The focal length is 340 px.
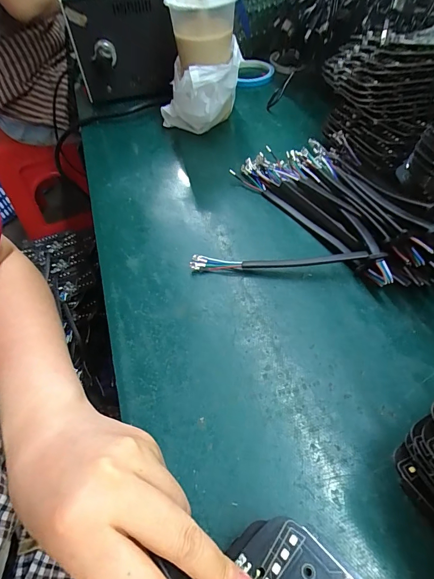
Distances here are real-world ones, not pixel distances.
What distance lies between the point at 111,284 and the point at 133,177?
169mm

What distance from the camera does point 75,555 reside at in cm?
12.8

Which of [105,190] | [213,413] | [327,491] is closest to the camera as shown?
[327,491]

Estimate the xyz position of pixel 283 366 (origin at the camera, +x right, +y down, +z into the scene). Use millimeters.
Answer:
(53, 62, 272)

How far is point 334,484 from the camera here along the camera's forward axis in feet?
0.722

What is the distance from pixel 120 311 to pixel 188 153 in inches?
10.40

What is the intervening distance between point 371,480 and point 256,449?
0.076 meters

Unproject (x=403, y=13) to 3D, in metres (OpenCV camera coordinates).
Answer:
(0.250, -0.370, 0.452)

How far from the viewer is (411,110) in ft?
1.196

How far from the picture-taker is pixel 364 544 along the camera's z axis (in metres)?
0.200

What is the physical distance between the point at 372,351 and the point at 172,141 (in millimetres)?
390

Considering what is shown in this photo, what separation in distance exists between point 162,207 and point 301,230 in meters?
0.162

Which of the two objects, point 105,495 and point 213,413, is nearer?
point 105,495

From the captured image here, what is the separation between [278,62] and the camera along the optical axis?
2.016 feet

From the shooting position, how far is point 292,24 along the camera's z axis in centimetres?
50.1

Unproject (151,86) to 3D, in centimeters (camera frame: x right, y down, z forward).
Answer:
(-10.0, -31.2, 51.9)

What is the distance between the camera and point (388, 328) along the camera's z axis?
289 millimetres

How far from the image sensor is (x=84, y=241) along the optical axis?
2.498 ft

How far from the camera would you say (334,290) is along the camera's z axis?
316 mm

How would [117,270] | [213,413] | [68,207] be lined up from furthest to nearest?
[68,207]
[117,270]
[213,413]

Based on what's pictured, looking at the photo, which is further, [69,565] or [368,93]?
[368,93]

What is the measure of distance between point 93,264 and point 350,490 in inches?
24.18
